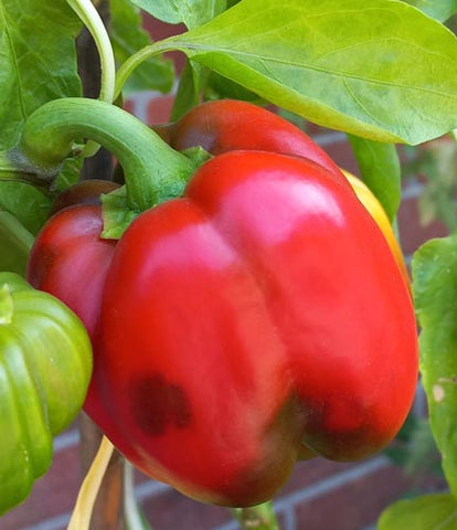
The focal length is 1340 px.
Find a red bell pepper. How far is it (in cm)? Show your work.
Position in the image: (244, 328)
Opposite edges: (92, 338), (413, 315)
Size in the image = √((413 - 92)² + (338 - 315)²) = 322 px
Physical size ≈ 7.4 cm
Distance from the camera = focal length × physical size / size in the image = 1340 × 7.4 / 322 = 30.8 cm
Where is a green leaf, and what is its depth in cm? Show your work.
Position in the image: (380, 171)
Opposite edges: (364, 138), (394, 218)
Size in the image = √((394 - 364)² + (218 - 138)²) = 85 px
Physical size ≈ 2.7 cm
Distance from the camera = focal length × physical size / size in the image = 1340 × 2.7 / 85 = 42.6 cm
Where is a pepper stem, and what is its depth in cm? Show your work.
Position in the image: (110, 133)
Opposite edges: (24, 124), (190, 175)
Size in the image = √((190 - 24)² + (175 - 124)²) = 174 px
Physical size ≈ 4.1 cm
Distance from the camera = focal length × physical size / size in the image = 1340 × 4.1 / 174 = 31.6 cm
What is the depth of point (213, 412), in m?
0.31
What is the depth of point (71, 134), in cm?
31.5
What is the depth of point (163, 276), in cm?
30.0
